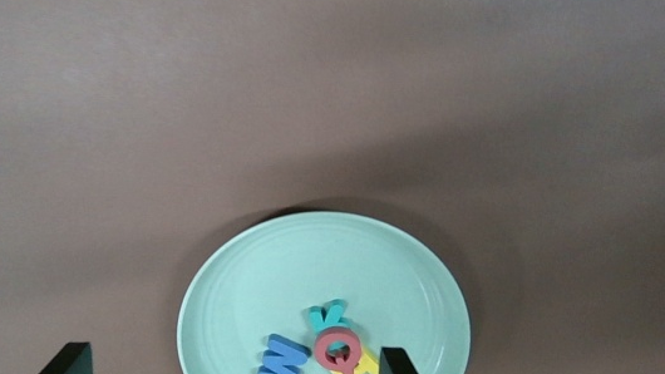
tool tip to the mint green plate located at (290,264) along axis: 17.8 centimetres.
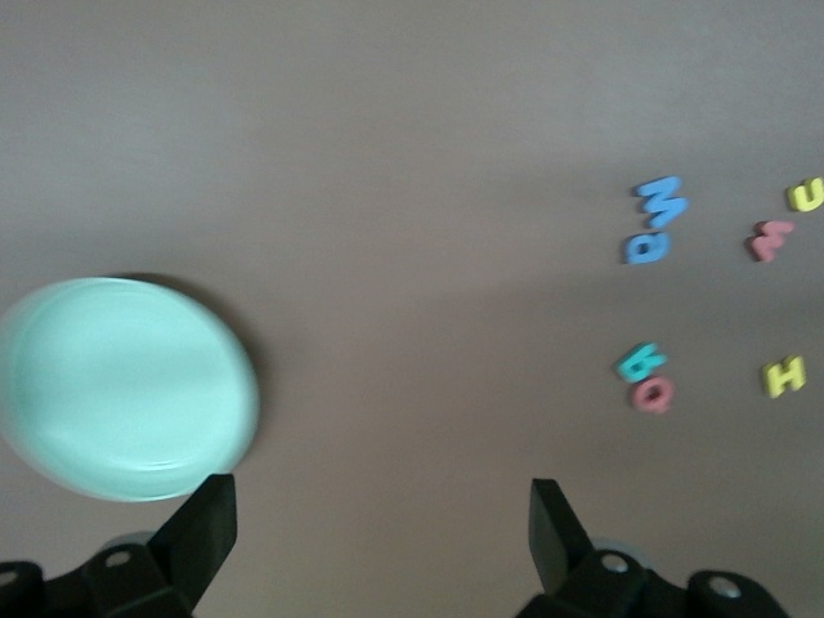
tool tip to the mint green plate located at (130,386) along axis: 25.5 centimetres.
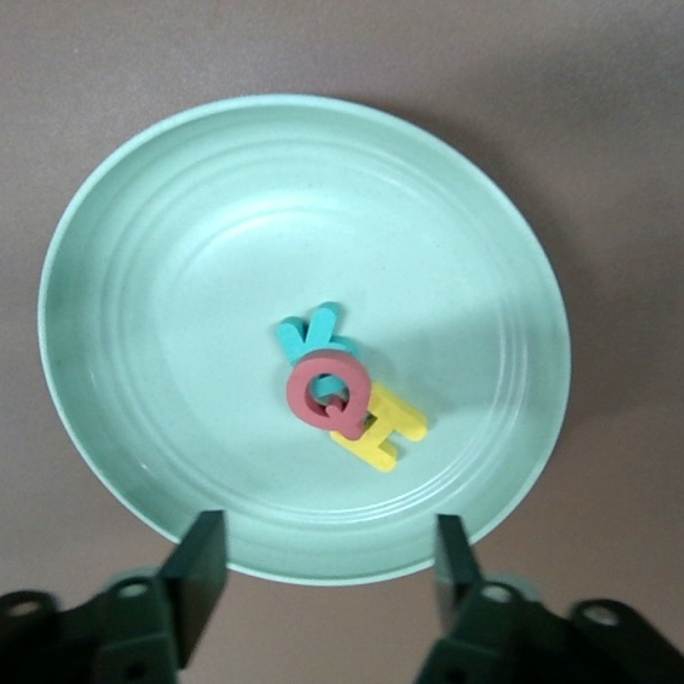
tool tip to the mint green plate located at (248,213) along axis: 5.2 centimetres.
